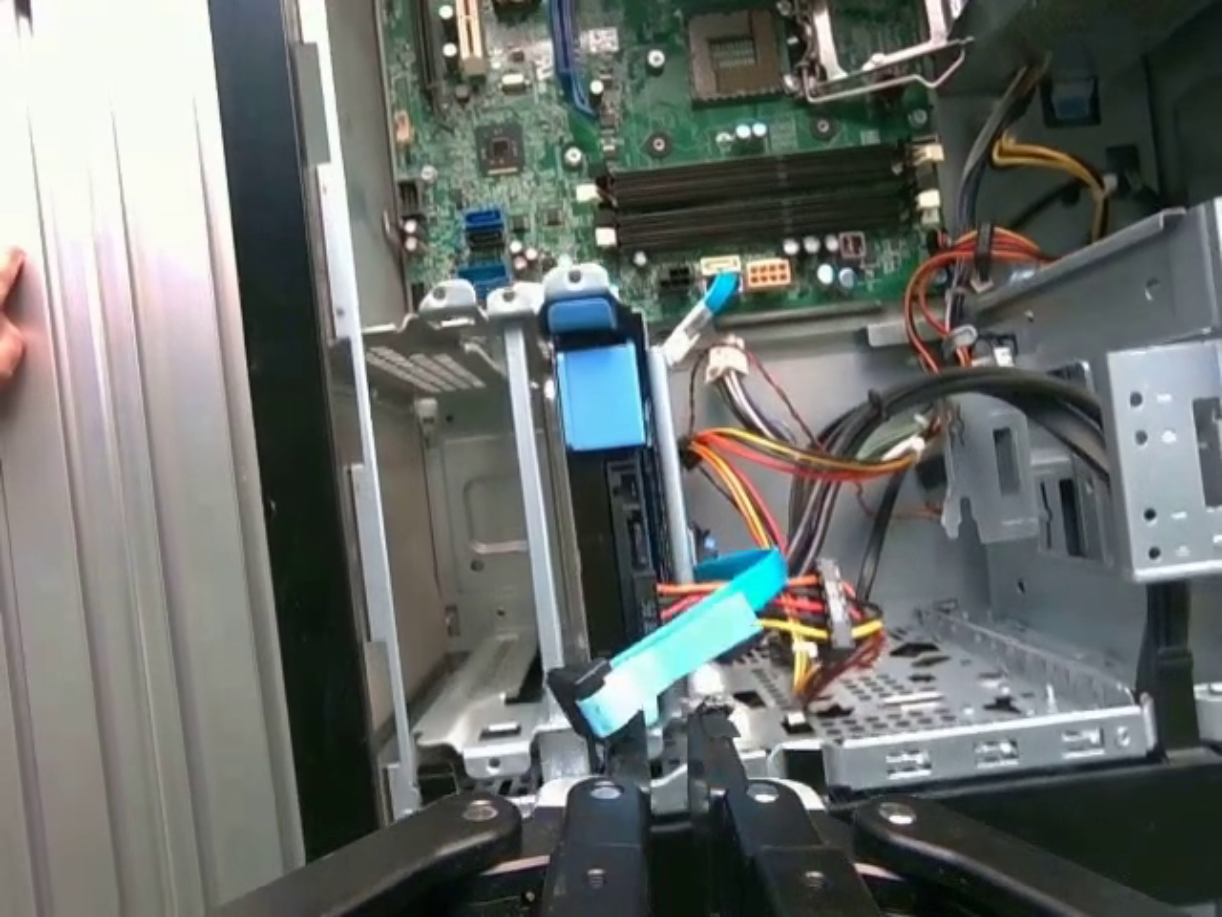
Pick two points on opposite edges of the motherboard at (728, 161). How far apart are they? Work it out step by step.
Real span ~ 23.3 cm
Opposite edges: (396, 161), (913, 161)
Span in the image = 913 - 396 = 517 px
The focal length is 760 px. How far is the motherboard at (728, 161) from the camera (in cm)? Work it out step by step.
Distance = focal length * real span / span in the image = 760 * 23.3 / 517 = 34.3 cm
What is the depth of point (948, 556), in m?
0.355
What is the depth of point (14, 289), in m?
0.362
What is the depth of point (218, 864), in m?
0.359
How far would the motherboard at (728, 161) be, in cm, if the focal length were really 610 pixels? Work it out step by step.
Distance = focal length * real span / span in the image = 610 * 23.3 / 517 = 27.5 cm
